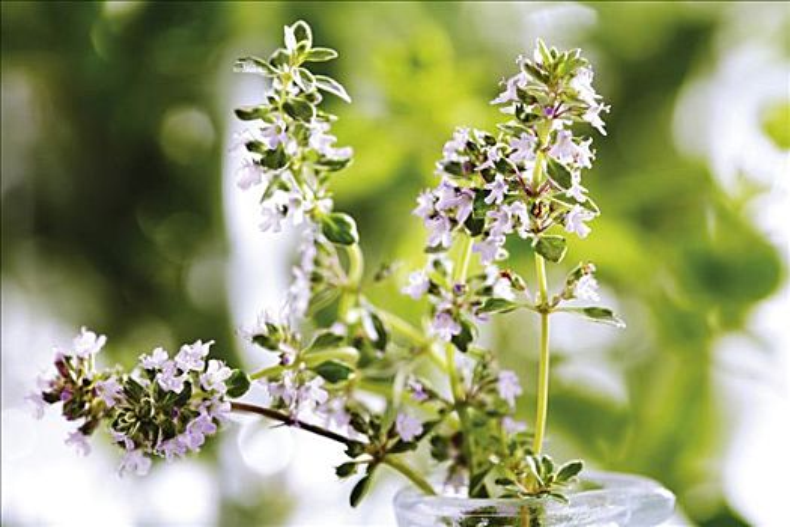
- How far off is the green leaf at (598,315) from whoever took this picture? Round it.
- Roughly 10 inches
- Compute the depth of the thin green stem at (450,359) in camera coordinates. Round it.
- Roughly 11 inches
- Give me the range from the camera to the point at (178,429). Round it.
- Roughly 10 inches
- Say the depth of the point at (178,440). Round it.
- Roughly 10 inches
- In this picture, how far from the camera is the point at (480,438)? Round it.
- Roughly 11 inches
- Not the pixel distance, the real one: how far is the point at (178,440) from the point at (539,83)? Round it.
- Roughly 3 inches
